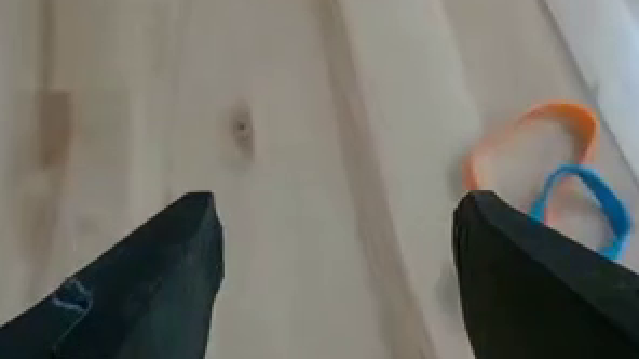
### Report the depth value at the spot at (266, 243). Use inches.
9.2 inches

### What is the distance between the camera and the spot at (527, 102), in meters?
0.280 meters

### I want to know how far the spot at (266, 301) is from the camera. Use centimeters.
22.5 centimeters

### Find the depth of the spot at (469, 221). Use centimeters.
10.1 centimeters

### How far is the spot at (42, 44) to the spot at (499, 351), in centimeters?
21.9 centimeters

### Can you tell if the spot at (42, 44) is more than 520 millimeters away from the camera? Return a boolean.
False

